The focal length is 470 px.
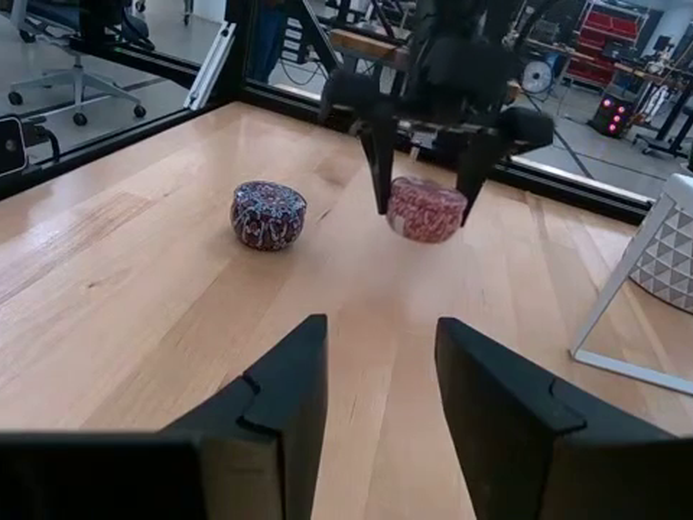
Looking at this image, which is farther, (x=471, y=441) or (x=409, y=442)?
(x=409, y=442)

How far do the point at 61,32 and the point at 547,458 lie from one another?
2.974 metres

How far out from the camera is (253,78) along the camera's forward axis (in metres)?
0.740

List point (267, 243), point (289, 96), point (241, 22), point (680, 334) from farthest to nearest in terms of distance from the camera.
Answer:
point (289, 96) > point (241, 22) > point (680, 334) > point (267, 243)

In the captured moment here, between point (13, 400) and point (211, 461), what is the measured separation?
24.4 cm

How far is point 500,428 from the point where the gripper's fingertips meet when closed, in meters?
0.039

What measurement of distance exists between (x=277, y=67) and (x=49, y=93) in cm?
245.3

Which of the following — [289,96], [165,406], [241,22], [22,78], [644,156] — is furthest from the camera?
[644,156]

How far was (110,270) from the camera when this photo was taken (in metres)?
0.321

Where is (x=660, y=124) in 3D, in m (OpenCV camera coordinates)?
(2.656, -1.141, 3.964)

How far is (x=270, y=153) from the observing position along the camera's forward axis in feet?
1.898

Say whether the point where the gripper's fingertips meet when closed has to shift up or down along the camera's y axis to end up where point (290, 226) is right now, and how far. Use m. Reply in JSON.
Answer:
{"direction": "up", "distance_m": 0.046}

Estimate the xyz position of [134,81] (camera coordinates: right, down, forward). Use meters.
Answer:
(-1.373, -1.159, 3.026)

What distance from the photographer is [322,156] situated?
2.007 ft

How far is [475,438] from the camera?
8.3cm

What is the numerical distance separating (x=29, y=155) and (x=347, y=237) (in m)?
0.289

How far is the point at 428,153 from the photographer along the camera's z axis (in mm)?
708

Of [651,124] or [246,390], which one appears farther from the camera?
[651,124]

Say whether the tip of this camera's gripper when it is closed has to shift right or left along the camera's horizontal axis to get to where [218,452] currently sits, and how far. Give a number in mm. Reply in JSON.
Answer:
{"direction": "left", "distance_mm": 20}

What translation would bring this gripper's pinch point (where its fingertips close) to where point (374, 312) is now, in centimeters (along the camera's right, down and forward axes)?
(1.2, 2.1, 24.7)

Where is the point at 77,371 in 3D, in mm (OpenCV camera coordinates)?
(-143, 59, 247)

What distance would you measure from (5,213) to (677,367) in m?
0.551

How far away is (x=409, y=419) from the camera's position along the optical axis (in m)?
0.275

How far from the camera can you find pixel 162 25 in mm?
3448

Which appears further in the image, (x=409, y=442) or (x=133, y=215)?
(x=133, y=215)

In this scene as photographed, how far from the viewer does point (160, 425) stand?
0.232 metres

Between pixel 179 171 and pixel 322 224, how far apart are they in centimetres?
15.9
